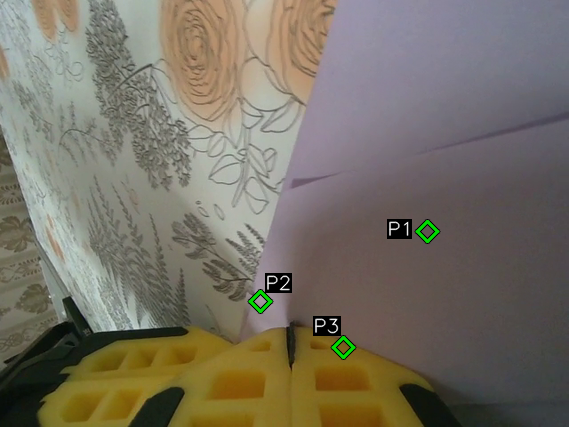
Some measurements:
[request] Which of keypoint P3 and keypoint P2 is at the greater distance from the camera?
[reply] keypoint P2
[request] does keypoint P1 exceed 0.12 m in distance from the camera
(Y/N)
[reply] N
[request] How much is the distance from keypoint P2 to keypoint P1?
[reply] roughly 0.058 m
